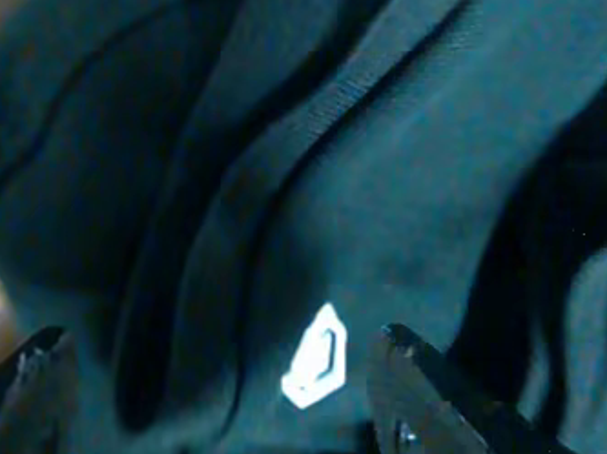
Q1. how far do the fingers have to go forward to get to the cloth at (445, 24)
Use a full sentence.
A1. Moving straight along its axis, the tool tip reaches the level of the cloth at (445, 24) after 45 millimetres.

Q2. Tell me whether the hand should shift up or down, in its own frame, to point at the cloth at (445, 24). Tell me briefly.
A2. It's up.

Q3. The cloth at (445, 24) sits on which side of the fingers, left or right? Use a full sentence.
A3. For alignment with the cloth at (445, 24), the direction of travel is right.

